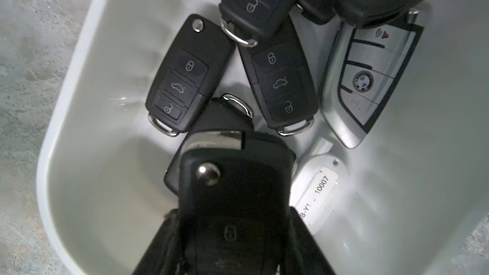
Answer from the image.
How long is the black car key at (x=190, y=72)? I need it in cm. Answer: 6.8 centimetres
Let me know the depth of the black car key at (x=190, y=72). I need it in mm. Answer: 145 millimetres
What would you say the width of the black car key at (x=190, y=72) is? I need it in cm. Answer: 3.5 centimetres
